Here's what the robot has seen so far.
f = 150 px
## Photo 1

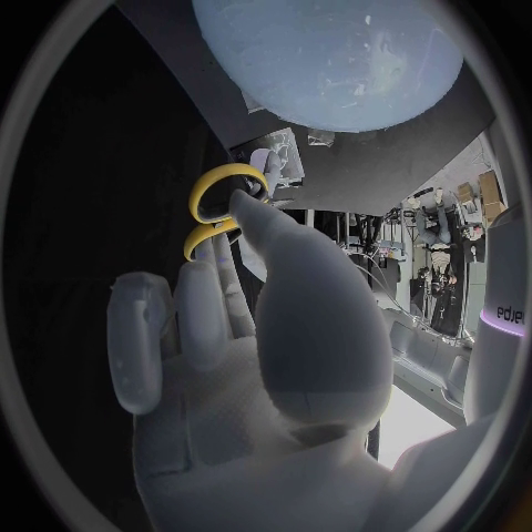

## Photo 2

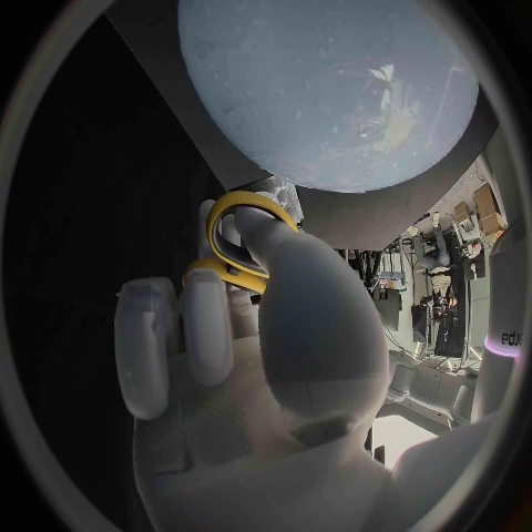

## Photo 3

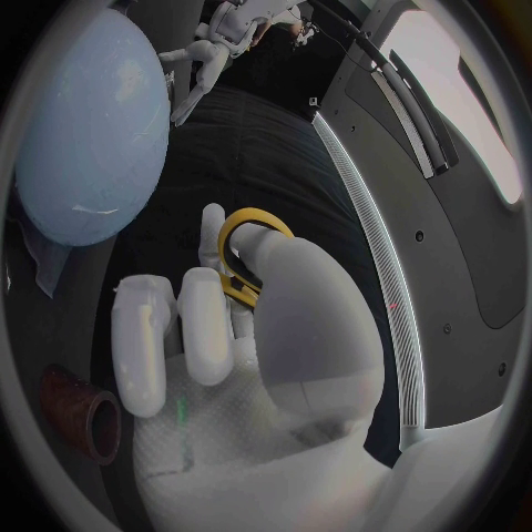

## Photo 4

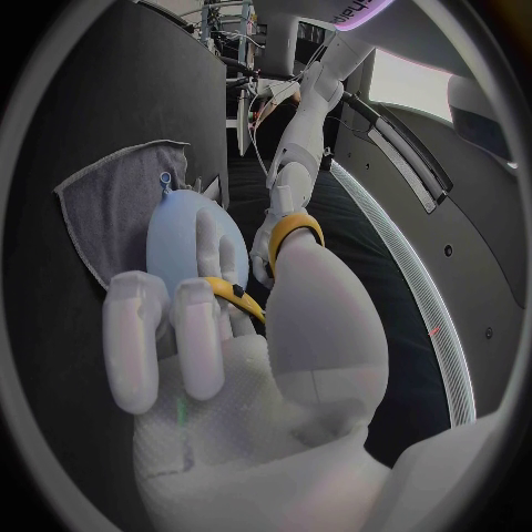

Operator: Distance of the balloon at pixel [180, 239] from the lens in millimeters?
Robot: The balloon at pixel [180, 239] sits about 159 millimetres away.
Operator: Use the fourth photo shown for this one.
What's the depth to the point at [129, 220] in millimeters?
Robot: Looks like 163 millimetres.
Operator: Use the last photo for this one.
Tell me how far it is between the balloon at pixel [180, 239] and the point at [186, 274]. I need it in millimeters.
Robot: Around 34 millimetres, point to point.
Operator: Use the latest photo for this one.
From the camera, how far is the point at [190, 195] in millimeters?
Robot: 178 millimetres, roughly.
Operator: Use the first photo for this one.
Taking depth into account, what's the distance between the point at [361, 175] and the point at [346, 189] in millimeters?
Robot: It comes to 83 millimetres.
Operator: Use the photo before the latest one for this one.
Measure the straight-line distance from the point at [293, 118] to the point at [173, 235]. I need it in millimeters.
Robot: Just about 2546 millimetres.
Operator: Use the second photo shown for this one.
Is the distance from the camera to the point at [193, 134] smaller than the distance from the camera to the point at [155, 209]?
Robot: Yes
